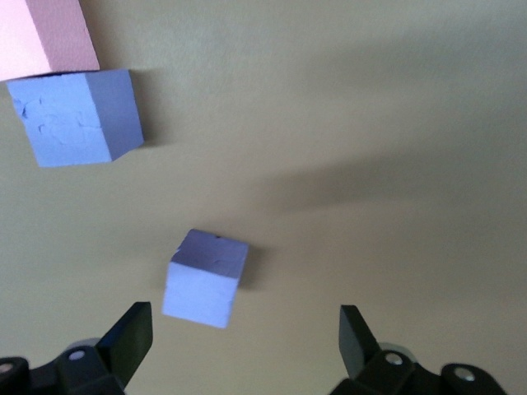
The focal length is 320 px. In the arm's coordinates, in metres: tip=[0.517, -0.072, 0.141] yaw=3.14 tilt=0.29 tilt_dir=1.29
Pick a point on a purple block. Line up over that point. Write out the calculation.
Purple block: pixel (207, 276)
Where the gripper would land: (267, 209)
Gap right in the picture ≈ -0.048 m
Gap up in the picture ≈ -0.038 m
Picture right, in the arm's axes = (cos(yaw), sin(yaw)) = (cos(3.14), sin(3.14)) = (-1.000, 0.002)
Picture up, in the arm's axes = (-sin(yaw), cos(yaw)) = (-0.002, -1.000)
Move = gap right × picture right + gap up × picture up = -0.048 × (-1.000, 0.002) + (-0.038) × (-0.002, -1.000) = (0.048, 0.038) m
New position = tip + move = (0.517, -0.072) + (0.048, 0.038) = (0.565, -0.034) m
Distance to move = √(0.048² + 0.038²) = 0.061 m
Already lined up (within 0.02 m)? 0.061 ≥ 0.02, so no
